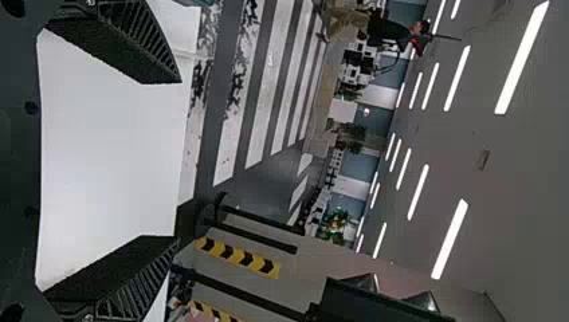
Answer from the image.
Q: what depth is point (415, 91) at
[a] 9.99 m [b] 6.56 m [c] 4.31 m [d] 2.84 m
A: [a] 9.99 m
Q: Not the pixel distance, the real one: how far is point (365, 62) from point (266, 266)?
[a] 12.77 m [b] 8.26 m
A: [b] 8.26 m
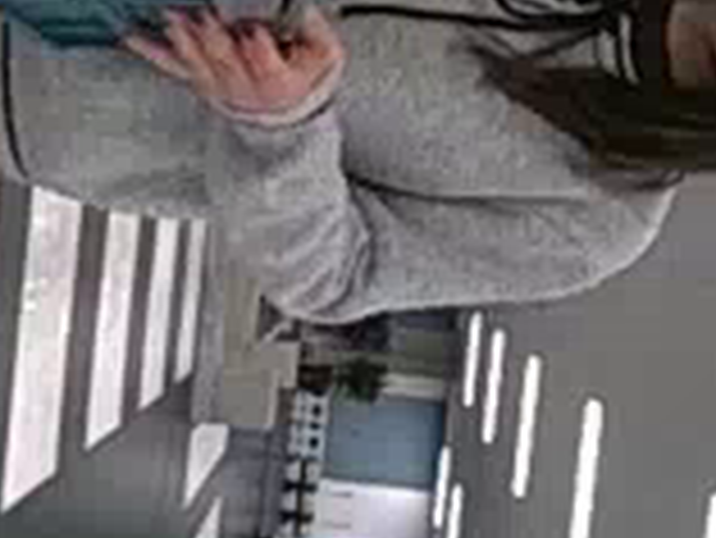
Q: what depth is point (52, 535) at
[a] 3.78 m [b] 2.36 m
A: [a] 3.78 m
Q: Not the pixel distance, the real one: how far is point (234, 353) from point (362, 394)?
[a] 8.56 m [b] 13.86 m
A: [a] 8.56 m
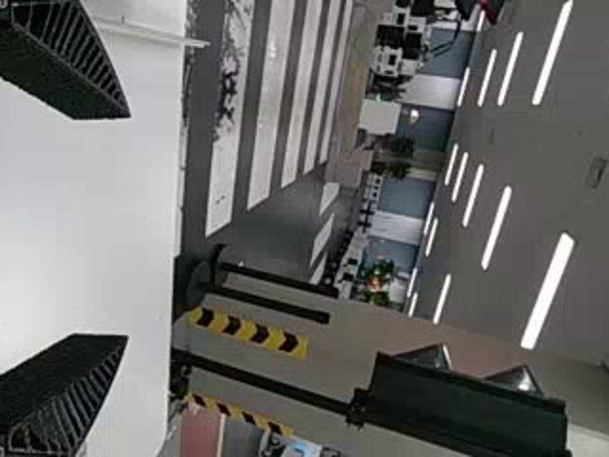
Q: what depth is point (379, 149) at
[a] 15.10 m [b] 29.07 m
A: [a] 15.10 m
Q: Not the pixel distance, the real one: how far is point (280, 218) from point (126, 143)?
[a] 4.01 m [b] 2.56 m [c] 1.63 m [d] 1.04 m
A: [a] 4.01 m
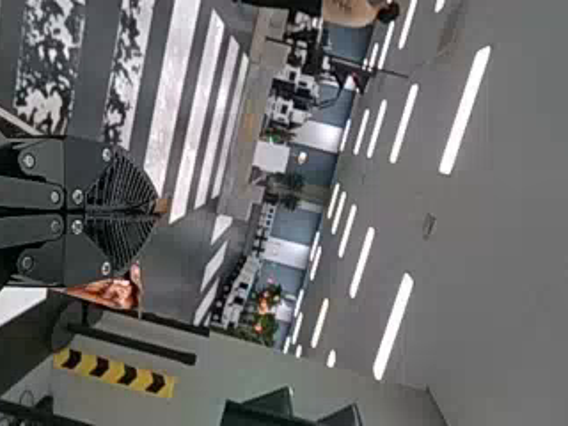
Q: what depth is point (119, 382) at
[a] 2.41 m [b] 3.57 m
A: [a] 2.41 m
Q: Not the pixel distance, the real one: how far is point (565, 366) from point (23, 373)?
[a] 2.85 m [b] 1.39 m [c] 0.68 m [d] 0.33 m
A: [a] 2.85 m
